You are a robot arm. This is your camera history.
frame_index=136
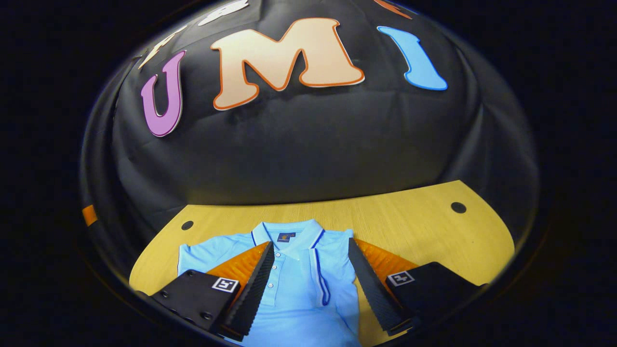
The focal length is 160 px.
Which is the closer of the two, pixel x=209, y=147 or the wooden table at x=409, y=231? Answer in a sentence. Depth-wise, of pixel x=209, y=147 and the wooden table at x=409, y=231, the nearer is the wooden table at x=409, y=231.
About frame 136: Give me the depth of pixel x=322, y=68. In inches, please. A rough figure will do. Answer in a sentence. The range from the camera to pixel x=322, y=68 is 10 inches.
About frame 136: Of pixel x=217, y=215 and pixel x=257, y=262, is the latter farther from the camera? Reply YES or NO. NO.
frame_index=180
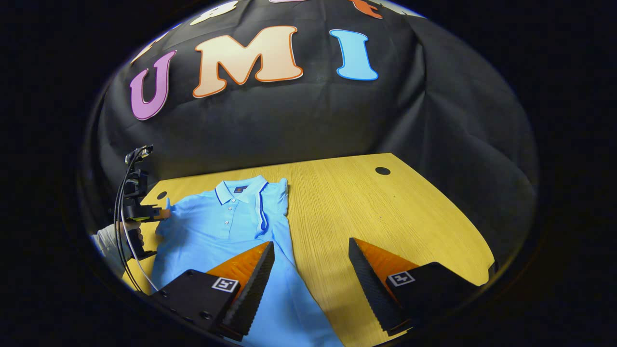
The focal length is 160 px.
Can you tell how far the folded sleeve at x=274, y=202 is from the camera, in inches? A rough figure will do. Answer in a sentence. The camera sees the folded sleeve at x=274, y=202 at a depth of 15 inches.
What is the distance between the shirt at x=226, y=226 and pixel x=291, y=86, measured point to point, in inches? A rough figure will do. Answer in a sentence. The estimated distance from pixel x=291, y=86 to the shirt at x=226, y=226 is 19 inches.
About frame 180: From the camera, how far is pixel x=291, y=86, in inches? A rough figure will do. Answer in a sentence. The photo places pixel x=291, y=86 at a depth of 16 inches.
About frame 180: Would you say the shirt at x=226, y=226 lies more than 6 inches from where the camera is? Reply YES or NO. YES.
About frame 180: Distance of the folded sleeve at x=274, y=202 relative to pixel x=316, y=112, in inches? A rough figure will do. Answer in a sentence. The direct distance between pixel x=316, y=112 and the folded sleeve at x=274, y=202 works out to 14 inches.
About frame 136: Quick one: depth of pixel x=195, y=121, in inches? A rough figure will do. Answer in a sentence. From where the picture was taken, pixel x=195, y=121 is about 12 inches away.
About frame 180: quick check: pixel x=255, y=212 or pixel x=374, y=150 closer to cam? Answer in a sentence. The nearer to the camera, of pixel x=255, y=212 and pixel x=374, y=150, is pixel x=255, y=212.
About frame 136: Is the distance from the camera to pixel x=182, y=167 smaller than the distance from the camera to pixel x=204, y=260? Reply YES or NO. NO.
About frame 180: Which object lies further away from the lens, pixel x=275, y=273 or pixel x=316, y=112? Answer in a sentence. Of pixel x=275, y=273 and pixel x=316, y=112, the one sitting further away is pixel x=316, y=112.
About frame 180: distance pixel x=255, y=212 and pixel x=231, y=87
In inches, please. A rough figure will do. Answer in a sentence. The straight-line distance between pixel x=255, y=212 and pixel x=231, y=87 is 17 inches.
